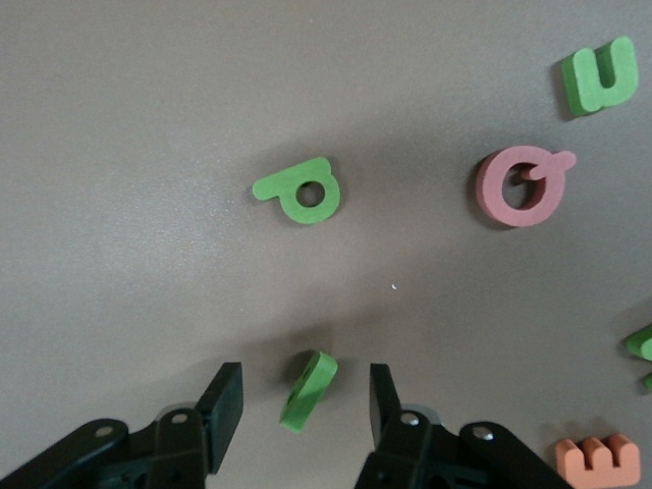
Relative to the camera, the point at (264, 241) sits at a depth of 16.6 cm.
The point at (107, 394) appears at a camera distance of 17.4 cm.
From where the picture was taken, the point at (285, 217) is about 16.4 cm away.
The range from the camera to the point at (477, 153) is 16.2 cm.
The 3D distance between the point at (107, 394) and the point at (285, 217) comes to 11.2 cm.
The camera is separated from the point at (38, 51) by 15.4 cm.
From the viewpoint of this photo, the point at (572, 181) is 16.4 cm away.
